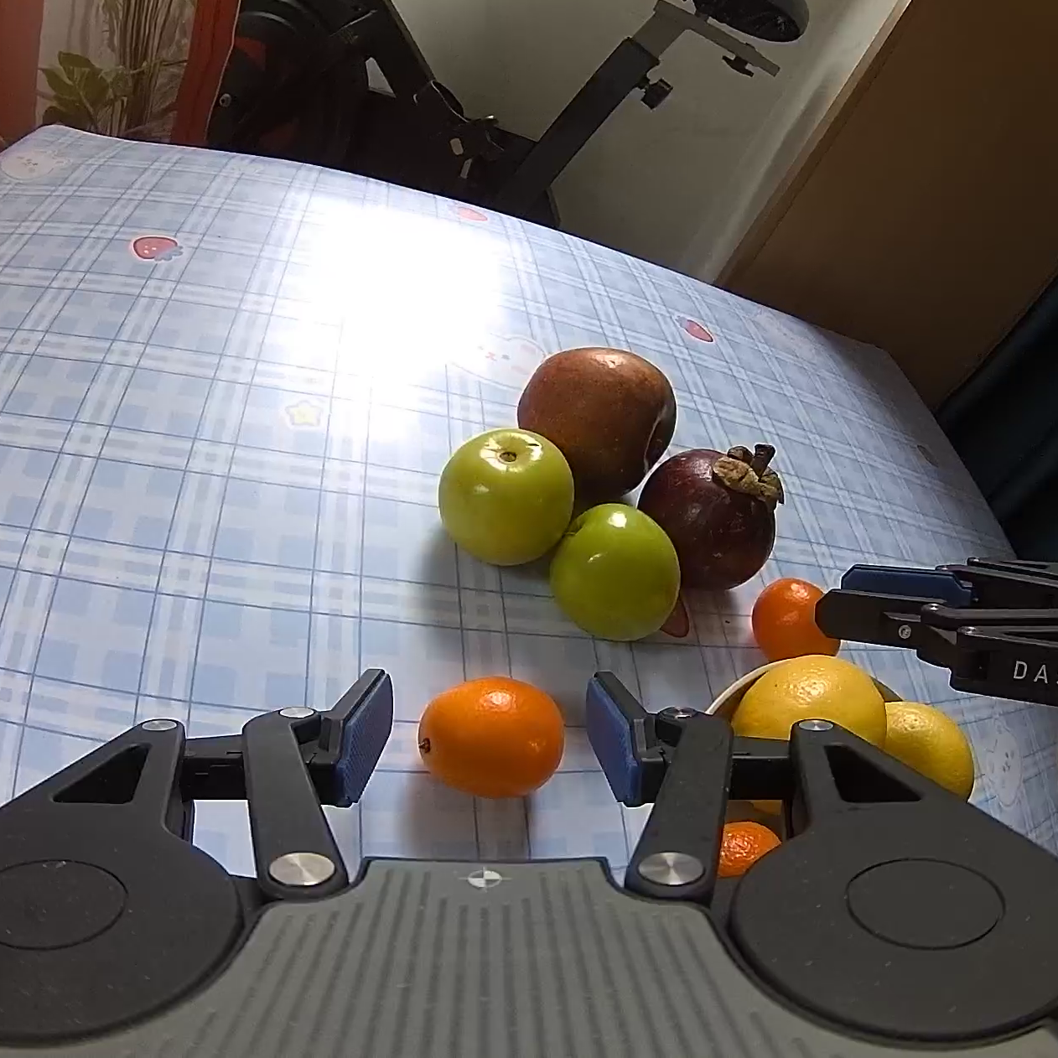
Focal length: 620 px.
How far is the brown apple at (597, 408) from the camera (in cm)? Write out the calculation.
Physical size ≈ 5.8 cm
Edge pixels: (562, 351), (641, 481)
Size in pixels = √((641 − 562)² + (481 − 351)²) = 152 px
Distance = focal length × physical size ÷ size in pixels = 620 × 5.8 ÷ 152 = 23.7 cm
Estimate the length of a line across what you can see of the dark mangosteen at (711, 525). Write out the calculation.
Physical size ≈ 5.4 cm
Edge pixels: (707, 449), (716, 591)
Size in pixels = √((716 − 707)² + (591 − 449)²) = 142 px
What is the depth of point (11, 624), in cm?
14.0
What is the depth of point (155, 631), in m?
0.160
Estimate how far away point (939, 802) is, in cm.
6.0
